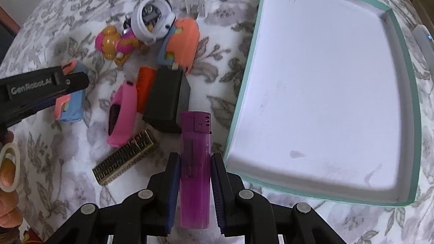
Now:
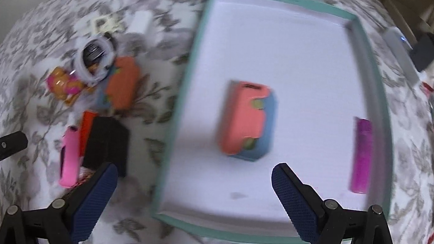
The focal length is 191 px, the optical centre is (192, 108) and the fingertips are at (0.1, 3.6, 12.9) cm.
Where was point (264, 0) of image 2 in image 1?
out of view
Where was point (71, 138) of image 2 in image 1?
[128, 93]
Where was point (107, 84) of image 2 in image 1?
[167, 43]
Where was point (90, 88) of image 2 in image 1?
[145, 47]
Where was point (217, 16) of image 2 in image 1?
out of view
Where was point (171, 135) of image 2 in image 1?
[242, 88]
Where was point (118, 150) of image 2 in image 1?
[182, 105]
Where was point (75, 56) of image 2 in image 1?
[128, 17]
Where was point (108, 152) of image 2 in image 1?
[174, 105]
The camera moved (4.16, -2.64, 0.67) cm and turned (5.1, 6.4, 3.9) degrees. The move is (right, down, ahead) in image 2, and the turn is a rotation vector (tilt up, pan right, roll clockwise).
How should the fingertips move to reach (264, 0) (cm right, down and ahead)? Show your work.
Match in image 1: out of view, so can't triangulate
Estimated depth ≈ 23.3 cm
Right of the camera ≈ 10.5 cm
Down from the camera ≈ -15.8 cm
From the fingertips = (right, down, depth) - fingertips = (10.5, -15.8, 23.3) - (0.1, 3.6, 12.9) = (10.4, -19.4, 10.4) cm
Would the fingertips close on that exact spot? no
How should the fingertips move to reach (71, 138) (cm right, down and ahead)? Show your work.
Match in image 1: (128, 93)
Lens distortion: too large to triangulate
Estimated depth ≈ 16.4 cm
Right of the camera ≈ -12.4 cm
Down from the camera ≈ 3.1 cm
From the fingertips = (right, down, depth) - fingertips = (-12.4, 3.1, 16.4) - (0.1, 3.6, 12.9) = (-12.5, -0.5, 3.5) cm
Would the fingertips close on that exact spot? no
